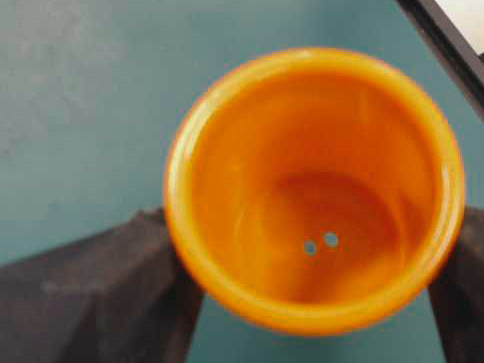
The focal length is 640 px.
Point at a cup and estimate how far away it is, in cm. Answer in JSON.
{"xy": [315, 189], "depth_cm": 17.2}
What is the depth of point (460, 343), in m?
0.13
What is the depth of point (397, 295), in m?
0.12
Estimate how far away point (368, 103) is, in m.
0.14
